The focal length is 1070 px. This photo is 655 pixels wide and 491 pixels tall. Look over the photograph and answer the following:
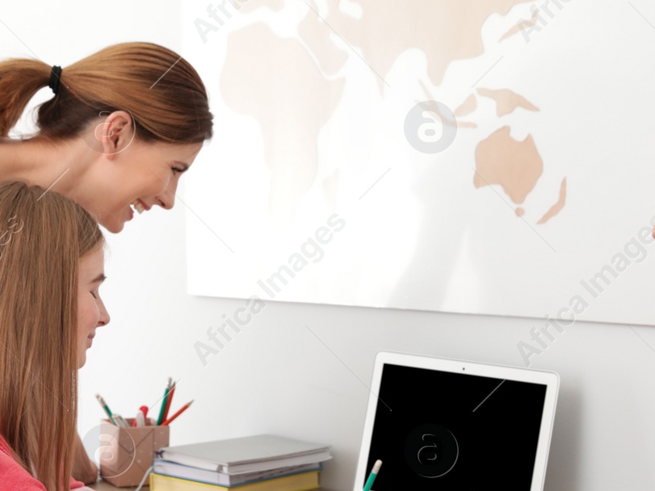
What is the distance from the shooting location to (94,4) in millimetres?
2406

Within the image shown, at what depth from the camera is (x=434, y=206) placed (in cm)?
186

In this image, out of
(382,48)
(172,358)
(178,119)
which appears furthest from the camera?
(172,358)

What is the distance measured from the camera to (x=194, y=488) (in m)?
1.88

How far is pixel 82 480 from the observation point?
1941 mm

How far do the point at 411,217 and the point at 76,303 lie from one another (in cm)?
77

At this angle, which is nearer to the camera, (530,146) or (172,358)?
(530,146)

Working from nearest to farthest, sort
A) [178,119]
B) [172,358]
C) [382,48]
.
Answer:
[178,119], [382,48], [172,358]

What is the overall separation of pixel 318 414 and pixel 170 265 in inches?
19.4

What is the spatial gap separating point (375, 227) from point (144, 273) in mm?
635

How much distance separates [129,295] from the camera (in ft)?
7.76

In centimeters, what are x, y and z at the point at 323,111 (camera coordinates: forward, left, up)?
(201, 1, 25)

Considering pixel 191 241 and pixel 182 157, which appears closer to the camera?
pixel 182 157

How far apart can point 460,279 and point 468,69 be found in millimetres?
349

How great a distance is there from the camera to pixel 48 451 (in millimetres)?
1248

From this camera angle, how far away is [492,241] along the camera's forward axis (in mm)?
1787

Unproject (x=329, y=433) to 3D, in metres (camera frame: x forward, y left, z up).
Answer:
(2.02, 0.00, -0.35)

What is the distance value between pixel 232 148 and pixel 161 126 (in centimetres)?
59

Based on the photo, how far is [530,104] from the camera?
5.71 ft

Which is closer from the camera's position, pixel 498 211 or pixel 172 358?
pixel 498 211

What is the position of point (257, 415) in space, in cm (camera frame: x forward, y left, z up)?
(214, 14, -34)

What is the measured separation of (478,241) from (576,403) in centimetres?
31

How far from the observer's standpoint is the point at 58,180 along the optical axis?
61.7 inches
